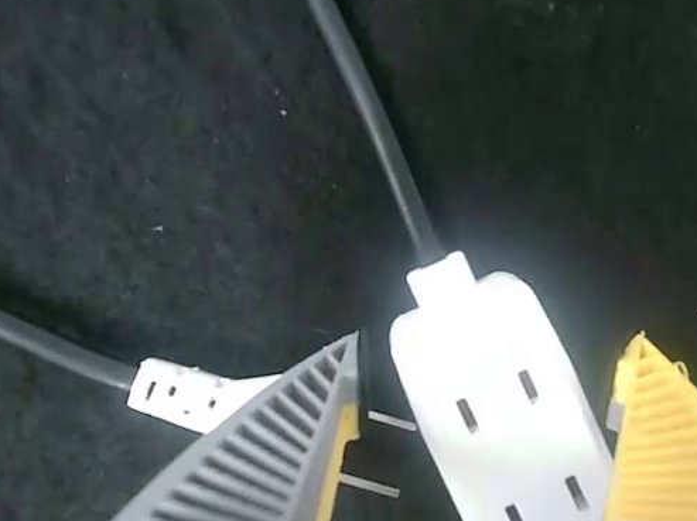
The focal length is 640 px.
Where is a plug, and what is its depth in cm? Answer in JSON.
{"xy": [512, 435], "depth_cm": 10.9}
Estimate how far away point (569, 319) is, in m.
0.14
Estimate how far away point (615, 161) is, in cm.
13.1
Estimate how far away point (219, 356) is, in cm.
13.0
